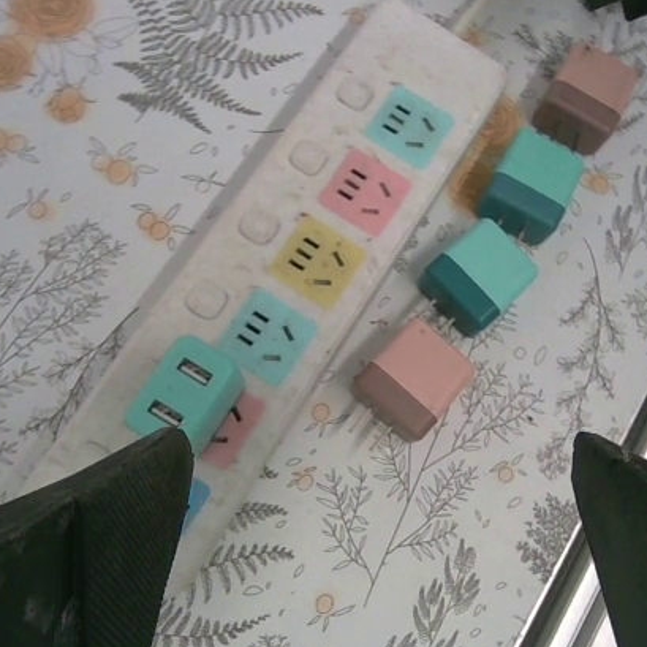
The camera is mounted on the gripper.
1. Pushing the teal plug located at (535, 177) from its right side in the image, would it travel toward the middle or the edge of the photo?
The middle.
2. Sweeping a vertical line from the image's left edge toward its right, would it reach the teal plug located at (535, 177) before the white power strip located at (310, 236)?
No.
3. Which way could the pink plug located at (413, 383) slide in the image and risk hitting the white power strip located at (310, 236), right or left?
Left.
